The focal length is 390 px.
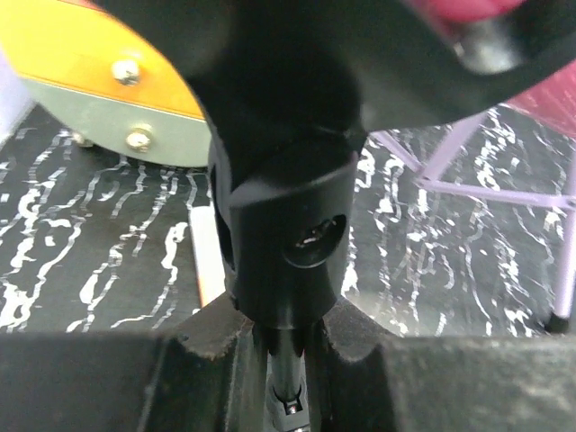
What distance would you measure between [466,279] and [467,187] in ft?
0.335

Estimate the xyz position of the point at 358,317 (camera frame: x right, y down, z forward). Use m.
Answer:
(0.016, 0.023, 0.089)

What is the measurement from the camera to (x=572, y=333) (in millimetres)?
399

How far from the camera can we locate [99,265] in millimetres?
356

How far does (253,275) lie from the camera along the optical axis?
7.7 centimetres

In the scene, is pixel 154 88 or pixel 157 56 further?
pixel 154 88

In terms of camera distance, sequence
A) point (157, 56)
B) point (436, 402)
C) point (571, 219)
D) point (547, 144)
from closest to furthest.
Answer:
1. point (436, 402)
2. point (157, 56)
3. point (571, 219)
4. point (547, 144)

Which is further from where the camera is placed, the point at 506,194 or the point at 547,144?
the point at 547,144

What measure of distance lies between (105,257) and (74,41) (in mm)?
183

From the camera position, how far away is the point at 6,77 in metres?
0.431

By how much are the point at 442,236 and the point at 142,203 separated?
330mm

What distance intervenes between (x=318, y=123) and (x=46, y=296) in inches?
13.92

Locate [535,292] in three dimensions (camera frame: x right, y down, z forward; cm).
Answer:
(27.2, 8.4, 41.9)

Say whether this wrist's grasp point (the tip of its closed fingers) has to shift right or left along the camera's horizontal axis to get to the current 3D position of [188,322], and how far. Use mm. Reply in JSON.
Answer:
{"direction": "left", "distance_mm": 21}

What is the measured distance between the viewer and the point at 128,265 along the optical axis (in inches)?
14.18

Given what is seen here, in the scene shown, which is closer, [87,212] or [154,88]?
[154,88]

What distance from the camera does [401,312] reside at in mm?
379

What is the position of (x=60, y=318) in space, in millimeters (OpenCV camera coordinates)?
(-191, 86, 325)

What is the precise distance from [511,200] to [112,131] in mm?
378

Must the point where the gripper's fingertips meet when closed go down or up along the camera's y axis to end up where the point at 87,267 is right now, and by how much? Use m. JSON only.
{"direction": "down", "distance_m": 0.028}

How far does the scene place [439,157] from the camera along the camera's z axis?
39.9cm

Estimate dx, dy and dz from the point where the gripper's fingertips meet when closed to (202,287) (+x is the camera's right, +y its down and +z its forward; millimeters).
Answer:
(-75, 45, 199)

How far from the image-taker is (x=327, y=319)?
0.086 metres

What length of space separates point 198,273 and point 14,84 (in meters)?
0.319

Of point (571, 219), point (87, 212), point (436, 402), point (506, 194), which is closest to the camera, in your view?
point (436, 402)

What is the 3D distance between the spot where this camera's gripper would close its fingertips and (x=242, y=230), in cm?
8.1

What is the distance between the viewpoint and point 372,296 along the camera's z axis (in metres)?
0.384
